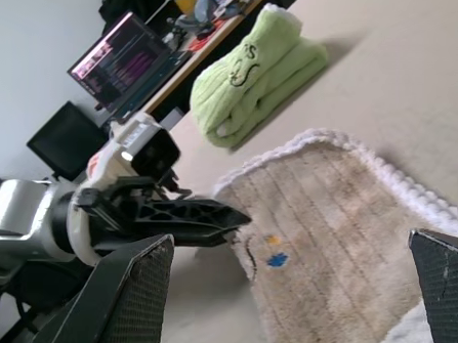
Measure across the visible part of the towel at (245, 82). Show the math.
Actual size ≈ 14.7 cm
Edge pixels: (199, 127), (300, 30)
Size in the image = sqrt((300 - 199)^2 + (127 - 30)^2) = 140 px
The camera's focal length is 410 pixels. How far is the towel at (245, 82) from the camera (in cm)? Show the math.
Depth = focal length * actual size / size in the image = 410 * 14.7 / 140 = 43.0 cm
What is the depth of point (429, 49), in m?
0.30
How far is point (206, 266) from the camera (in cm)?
30.5
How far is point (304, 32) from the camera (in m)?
0.51
